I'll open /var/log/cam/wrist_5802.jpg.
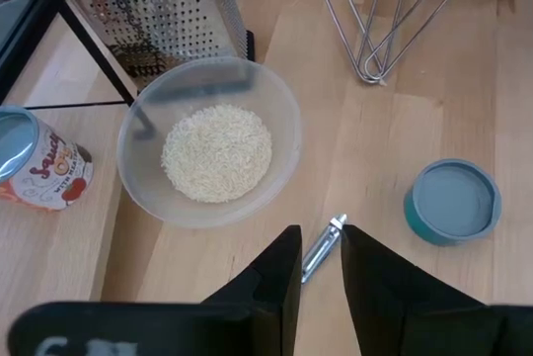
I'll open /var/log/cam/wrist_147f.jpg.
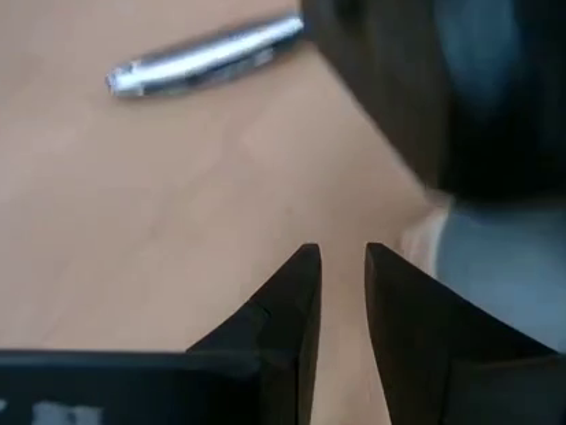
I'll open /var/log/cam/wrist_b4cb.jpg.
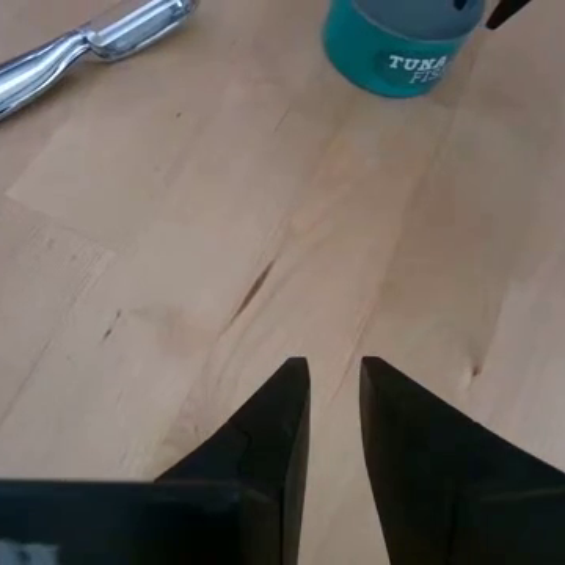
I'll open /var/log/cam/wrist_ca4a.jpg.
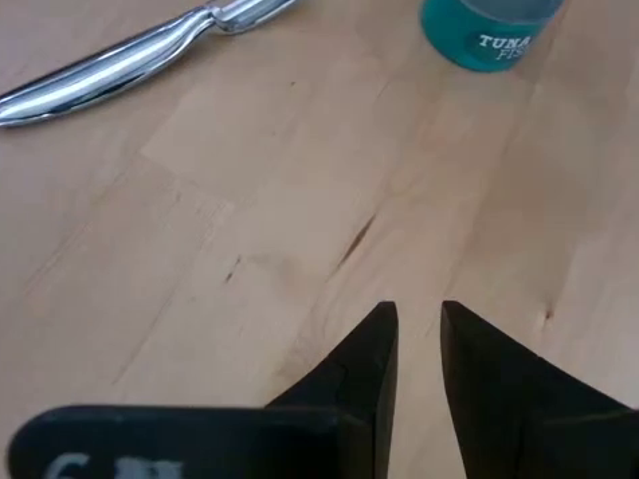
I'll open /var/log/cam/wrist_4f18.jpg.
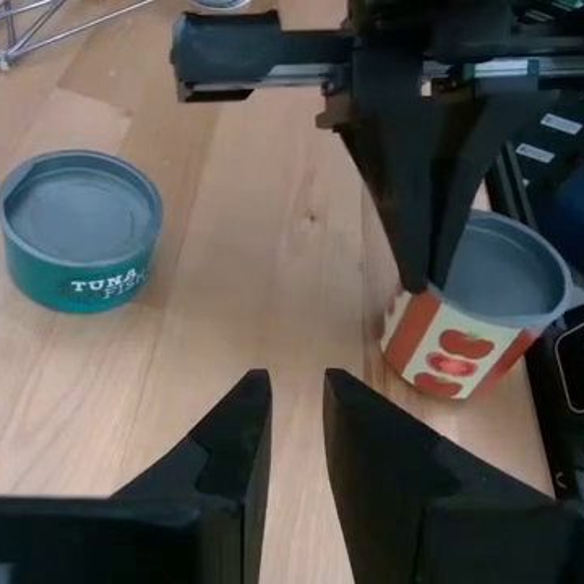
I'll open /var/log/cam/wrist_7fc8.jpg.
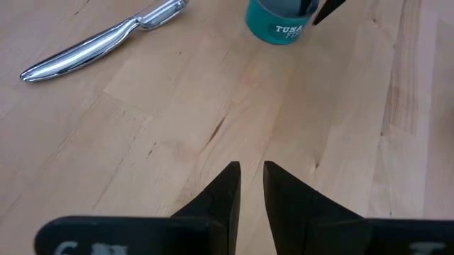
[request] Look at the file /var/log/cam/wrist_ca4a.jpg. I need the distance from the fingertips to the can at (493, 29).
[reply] It measures 6.1 inches.
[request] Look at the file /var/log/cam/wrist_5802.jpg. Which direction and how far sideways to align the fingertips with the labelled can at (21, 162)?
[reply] 7.5 inches left or so.
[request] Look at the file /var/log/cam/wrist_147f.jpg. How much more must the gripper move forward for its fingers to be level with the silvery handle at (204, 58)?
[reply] Roughly 3.8 inches ahead of the tips.
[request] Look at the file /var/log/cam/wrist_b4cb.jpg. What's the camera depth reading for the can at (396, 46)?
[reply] Roughly 8.2 inches from the viewpoint.
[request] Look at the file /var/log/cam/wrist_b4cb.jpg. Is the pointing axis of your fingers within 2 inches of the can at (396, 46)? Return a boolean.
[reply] False
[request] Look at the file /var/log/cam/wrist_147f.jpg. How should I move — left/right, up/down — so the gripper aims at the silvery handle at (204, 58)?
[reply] Translate 2.0 inches left and 1.6 inches up.
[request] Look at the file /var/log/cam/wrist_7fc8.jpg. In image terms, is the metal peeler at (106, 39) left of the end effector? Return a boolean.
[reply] True
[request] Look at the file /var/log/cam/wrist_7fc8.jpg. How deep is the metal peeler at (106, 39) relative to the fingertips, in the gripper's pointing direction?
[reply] About 4.4 inches.
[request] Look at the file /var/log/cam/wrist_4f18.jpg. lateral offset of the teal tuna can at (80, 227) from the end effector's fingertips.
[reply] My estimate is 3.0 inches left.
